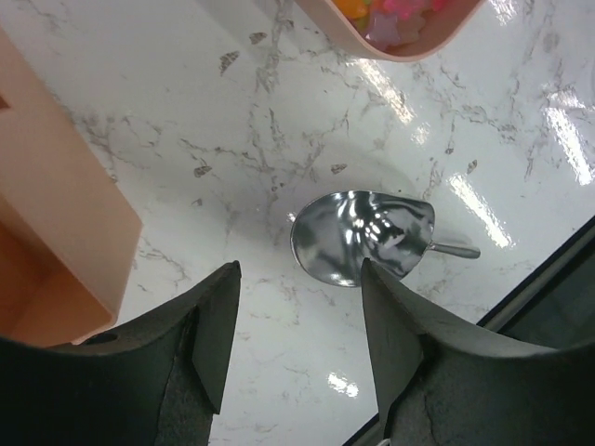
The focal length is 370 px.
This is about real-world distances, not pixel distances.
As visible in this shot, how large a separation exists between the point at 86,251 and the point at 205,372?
79 millimetres

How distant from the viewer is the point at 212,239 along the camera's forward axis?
0.769 ft

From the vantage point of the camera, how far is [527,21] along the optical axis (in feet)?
0.755

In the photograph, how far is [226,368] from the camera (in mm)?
125

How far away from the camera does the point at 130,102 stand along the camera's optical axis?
0.190 meters

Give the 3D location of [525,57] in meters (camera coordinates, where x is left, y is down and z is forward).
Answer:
(-0.149, -0.112, 0.240)

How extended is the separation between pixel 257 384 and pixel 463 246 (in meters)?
0.203

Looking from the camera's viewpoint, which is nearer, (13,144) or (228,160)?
(13,144)

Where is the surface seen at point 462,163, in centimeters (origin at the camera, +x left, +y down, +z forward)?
(-11.5, -4.4, 26.2)

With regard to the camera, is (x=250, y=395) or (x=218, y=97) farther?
(x=250, y=395)

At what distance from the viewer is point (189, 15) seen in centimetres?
18.1

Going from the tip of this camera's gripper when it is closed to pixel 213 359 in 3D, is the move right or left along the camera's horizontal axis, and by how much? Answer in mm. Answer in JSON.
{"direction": "left", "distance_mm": 24}

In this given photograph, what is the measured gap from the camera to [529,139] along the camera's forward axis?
10.59 inches

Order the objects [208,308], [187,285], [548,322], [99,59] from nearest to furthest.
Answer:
[208,308] < [99,59] < [187,285] < [548,322]

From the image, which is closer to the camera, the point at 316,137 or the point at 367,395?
the point at 316,137

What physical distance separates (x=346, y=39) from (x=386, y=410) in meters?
0.164

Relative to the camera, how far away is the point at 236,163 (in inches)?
8.60

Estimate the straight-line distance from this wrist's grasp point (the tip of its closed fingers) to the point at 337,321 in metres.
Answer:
0.158

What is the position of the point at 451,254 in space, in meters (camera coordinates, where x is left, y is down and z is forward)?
(-0.110, 0.022, 0.268)

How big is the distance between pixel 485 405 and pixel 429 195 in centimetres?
22.6

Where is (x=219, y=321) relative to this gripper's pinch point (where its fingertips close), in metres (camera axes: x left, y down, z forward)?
(0.024, 0.012, -0.037)

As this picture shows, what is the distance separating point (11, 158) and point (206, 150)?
0.100m

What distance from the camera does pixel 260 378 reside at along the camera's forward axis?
29.6cm

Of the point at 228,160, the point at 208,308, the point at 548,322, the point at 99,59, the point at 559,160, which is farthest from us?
the point at 548,322

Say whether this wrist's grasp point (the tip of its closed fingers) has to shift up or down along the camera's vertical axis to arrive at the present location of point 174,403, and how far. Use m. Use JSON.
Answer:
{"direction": "down", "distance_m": 0.018}

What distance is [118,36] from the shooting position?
0.177 m

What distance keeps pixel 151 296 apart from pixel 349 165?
0.156m
